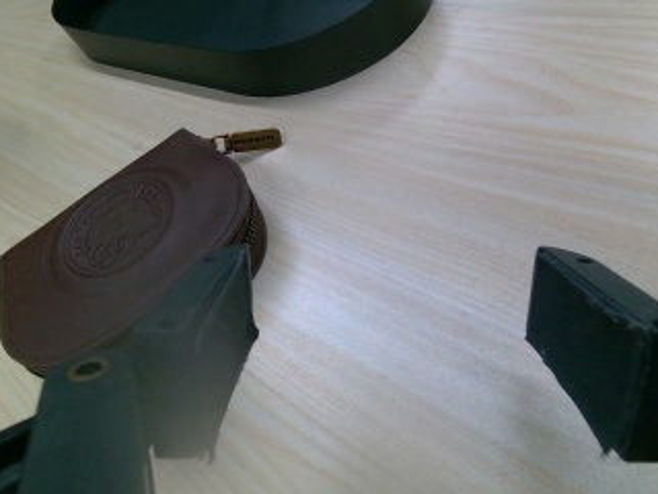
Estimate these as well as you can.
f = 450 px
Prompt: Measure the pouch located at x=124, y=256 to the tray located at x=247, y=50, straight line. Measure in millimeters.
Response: 118 mm.

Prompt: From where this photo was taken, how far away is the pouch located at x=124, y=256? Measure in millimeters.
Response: 171 mm.

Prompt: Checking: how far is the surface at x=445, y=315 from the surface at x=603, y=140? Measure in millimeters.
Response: 95 mm.

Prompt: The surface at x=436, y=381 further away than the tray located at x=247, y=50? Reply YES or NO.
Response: NO.

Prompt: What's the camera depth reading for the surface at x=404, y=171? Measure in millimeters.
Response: 190 mm.

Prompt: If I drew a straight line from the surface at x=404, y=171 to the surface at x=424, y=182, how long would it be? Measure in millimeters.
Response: 11 mm.

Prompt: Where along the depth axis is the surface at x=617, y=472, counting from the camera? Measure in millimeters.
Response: 114 mm.

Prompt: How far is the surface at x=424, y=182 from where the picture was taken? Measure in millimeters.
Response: 184 mm.

